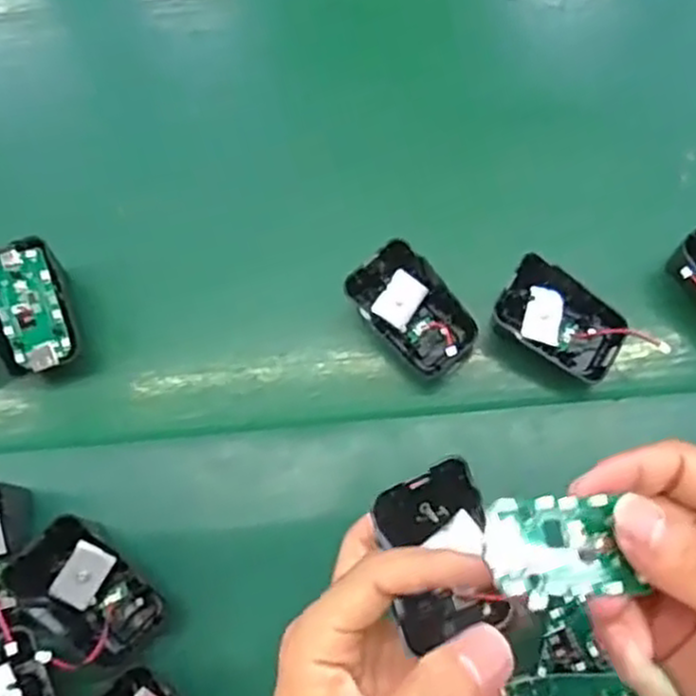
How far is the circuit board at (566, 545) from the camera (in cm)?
23.8
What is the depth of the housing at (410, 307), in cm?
38.9
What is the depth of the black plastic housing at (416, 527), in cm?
27.7
